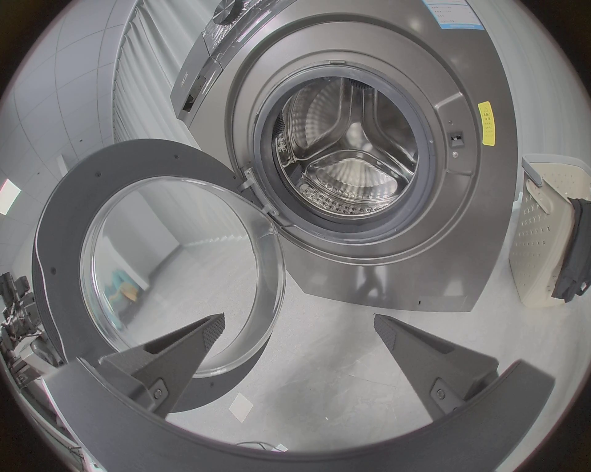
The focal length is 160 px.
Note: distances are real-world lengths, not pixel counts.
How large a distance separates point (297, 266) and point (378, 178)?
39.6cm

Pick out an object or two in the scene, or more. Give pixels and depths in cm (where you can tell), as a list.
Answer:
- basket (542, 245)
- drum (351, 147): 46.2 cm

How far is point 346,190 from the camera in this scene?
51.3 cm

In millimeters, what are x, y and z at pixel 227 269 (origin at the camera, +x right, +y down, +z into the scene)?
(-557, 277, 1239)

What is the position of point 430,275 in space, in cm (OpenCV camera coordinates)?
(28.9, 8.5, 27.5)

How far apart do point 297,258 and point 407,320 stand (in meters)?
0.39

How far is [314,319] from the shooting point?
0.56 meters

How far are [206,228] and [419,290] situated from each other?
7.142 ft

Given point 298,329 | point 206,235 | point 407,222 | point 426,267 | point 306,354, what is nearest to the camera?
point 407,222

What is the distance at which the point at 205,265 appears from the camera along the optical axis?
1587 millimetres

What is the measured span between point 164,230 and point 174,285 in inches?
80.39

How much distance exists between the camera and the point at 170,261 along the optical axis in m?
2.81

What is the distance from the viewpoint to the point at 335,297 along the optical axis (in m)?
0.55

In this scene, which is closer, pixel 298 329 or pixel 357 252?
pixel 357 252

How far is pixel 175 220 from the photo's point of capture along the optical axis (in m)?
2.34

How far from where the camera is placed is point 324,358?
1.387ft

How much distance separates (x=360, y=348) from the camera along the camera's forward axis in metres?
0.40

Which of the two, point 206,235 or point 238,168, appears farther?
point 206,235
